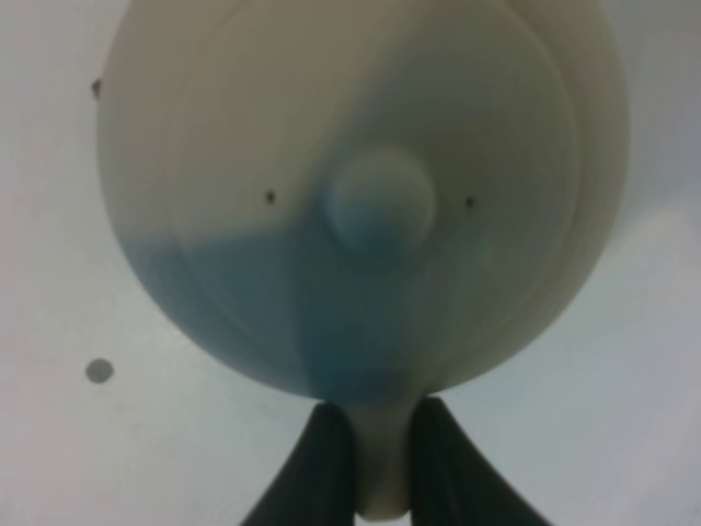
farther object (the point at [466, 442] | the point at [153, 416]) = The point at [153, 416].
the point at [367, 448] depth estimate = 10.9 cm.
depth at the point at [137, 401] = 18.4 cm.
line length the point at [153, 416] to the point at [671, 320] = 14.7 cm.
estimated depth of the point at [613, 218] = 17.7 cm.
the point at [671, 320] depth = 18.6 cm.
